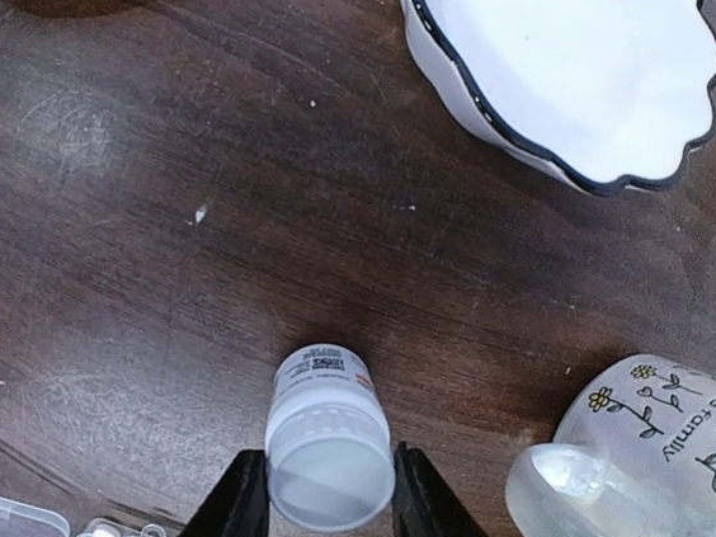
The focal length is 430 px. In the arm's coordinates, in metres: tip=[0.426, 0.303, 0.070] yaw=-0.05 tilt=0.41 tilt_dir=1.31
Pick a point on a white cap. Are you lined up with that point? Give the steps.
White cap: pixel (333, 476)
Going straight down, the gripper lands at: (330, 467)
Gap right in the picture ≈ 0.000 m
Gap up in the picture ≈ 0.001 m
Picture right, in the arm's axes = (cos(yaw), sin(yaw)) = (cos(-0.05), sin(-0.05)) = (0.999, -0.050)
Picture up, in the arm's axes = (-sin(yaw), cos(yaw)) = (0.050, 0.999)
Move = gap right × picture right + gap up × picture up = 0.000 × (0.999, -0.050) + 0.001 × (0.050, 0.999) = (0.000, 0.001) m
New position = tip + move = (0.426, 0.303) + (0.000, 0.001) = (0.426, 0.304) m
Length of the move = √(0.000² + 0.001²) = 0.001 m
Lined up (within 0.02 m)? 0.001 < 0.02, so yes
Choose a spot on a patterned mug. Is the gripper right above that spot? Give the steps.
Patterned mug: pixel (629, 475)
Going straight down, the gripper lands at: (330, 467)
Gap right in the picture ≈ 0.102 m
Gap up in the picture ≈ -0.029 m
Picture right, in the arm's axes = (cos(yaw), sin(yaw)) = (cos(-0.05), sin(-0.05)) = (0.999, -0.050)
Picture up, in the arm's axes = (-sin(yaw), cos(yaw)) = (0.050, 0.999)
Move = gap right × picture right + gap up × picture up = 0.102 × (0.999, -0.050) + (-0.029) × (0.050, 0.999) = (0.100, -0.034) m
New position = tip + move = (0.426, 0.303) + (0.100, -0.034) = (0.526, 0.269) m
Length of the move = √(0.100² + (-0.034)²) = 0.106 m
Lined up (within 0.02 m)? 0.106 ≥ 0.02, so no
